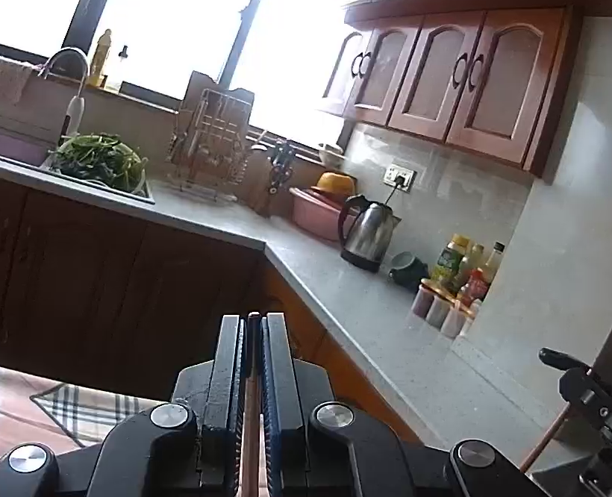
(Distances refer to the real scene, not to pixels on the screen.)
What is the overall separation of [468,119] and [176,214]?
2.820 feet

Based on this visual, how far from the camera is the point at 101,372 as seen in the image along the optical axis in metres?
1.35

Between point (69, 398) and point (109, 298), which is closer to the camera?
point (69, 398)

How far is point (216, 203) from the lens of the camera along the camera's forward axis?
1.65 metres

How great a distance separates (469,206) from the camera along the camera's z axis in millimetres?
1455

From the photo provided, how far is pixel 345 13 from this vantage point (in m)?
1.73

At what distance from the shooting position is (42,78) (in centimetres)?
141.1

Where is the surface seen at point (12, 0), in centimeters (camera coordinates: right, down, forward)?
(-119.7, -102.2, 142.0)

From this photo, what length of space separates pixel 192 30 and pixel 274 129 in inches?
22.91

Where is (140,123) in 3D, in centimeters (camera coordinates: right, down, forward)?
(-62.6, -47.4, 163.2)

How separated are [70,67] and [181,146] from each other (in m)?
0.54

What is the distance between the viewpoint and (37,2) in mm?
1472

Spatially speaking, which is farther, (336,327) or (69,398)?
(336,327)

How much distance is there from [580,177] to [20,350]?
5.236ft

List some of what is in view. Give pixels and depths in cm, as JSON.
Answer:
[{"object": "kettle", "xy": [368, 227], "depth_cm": 156.7}]

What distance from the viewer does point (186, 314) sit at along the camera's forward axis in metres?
1.39

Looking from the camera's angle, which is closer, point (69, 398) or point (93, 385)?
point (69, 398)

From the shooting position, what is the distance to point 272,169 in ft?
5.71
